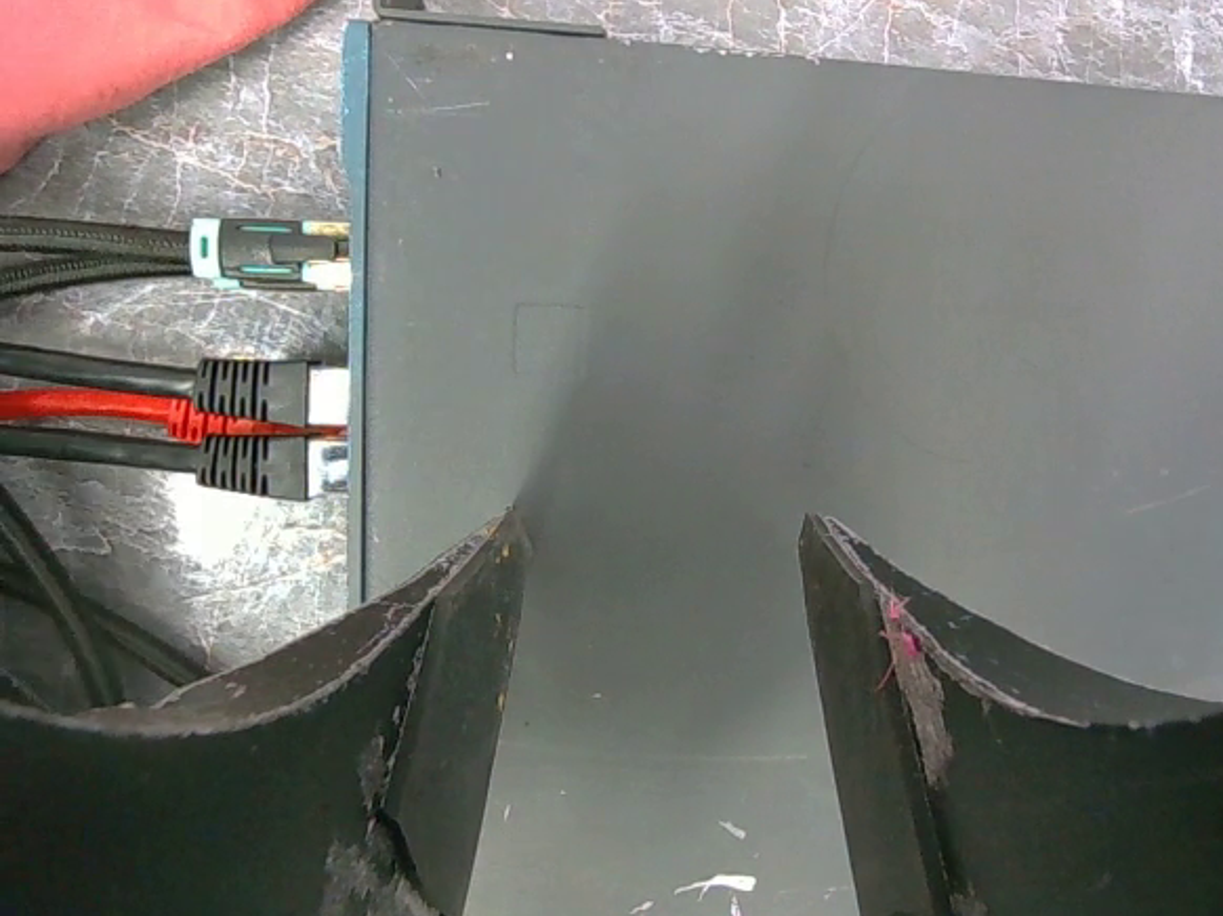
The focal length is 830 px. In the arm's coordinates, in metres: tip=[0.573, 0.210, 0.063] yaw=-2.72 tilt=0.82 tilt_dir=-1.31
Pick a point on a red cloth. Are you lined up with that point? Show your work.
Red cloth: at (118, 5)
Going straight down, the gripper lands at: (649, 526)
Gap right in the image: about -0.104 m
Gap up in the image: about 0.106 m
Image right, in the arm's axes = (cos(yaw), sin(yaw)) = (cos(-2.72), sin(-2.72)) = (-0.912, -0.409)
Image up, in the arm's axes = (-sin(yaw), cos(yaw)) = (0.409, -0.912)
Move = gap right * image right + gap up * image up = -0.104 * (-0.912, -0.409) + 0.106 * (0.409, -0.912) = (0.138, -0.054) m
Target = tip + move = (0.573, 0.210) + (0.138, -0.054) = (0.711, 0.156) m
Distance to move = sqrt(0.138^2 + (-0.054)^2) = 0.148 m
Lined up (within 0.02 m)? 0.148 >= 0.02, so no
